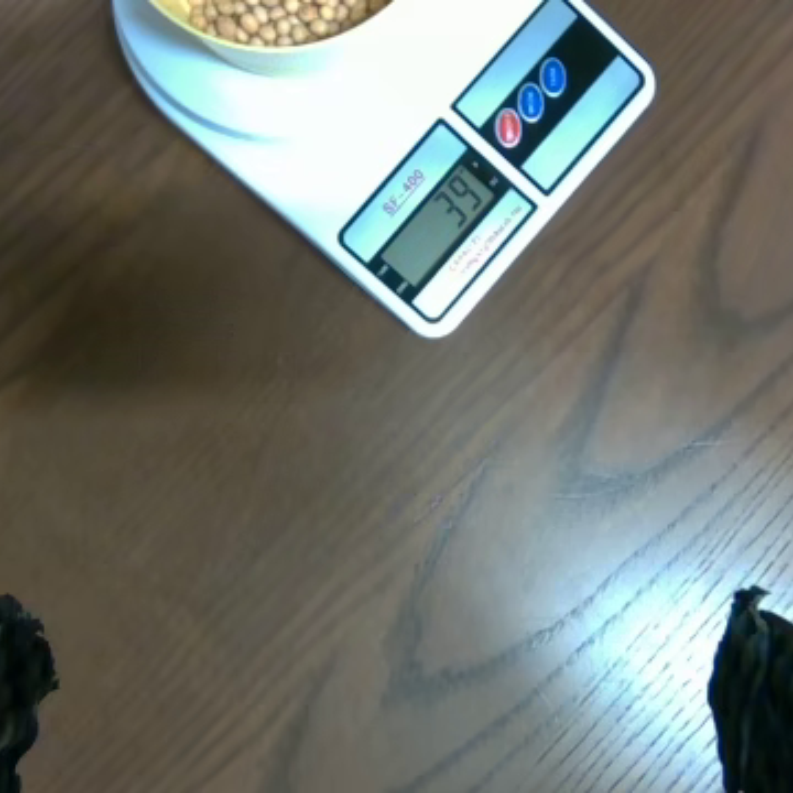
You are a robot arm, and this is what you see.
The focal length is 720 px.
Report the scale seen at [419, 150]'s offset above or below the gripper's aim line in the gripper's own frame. 34 mm up.
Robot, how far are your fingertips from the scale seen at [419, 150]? 244 mm.
